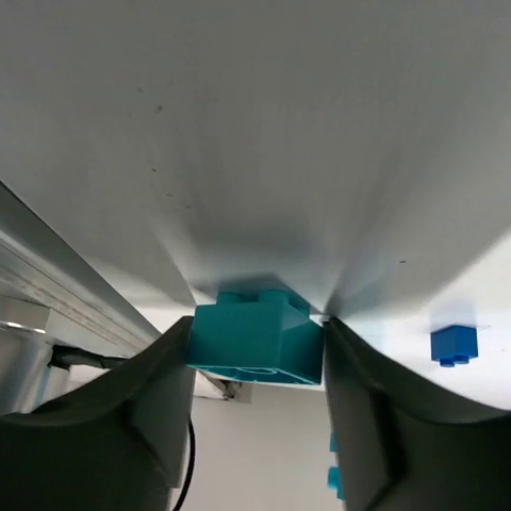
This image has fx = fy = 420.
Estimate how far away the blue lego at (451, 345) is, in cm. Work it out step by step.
True size ≈ 1.5 cm
Edges: (431, 345), (477, 345)
Size in pixels = 477 - 431 = 46 px
Distance from the camera = focal length × true size / size in pixels = 420 × 1.5 / 46 = 13.7 cm
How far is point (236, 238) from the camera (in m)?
0.09
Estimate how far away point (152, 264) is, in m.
0.12
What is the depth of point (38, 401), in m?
0.14
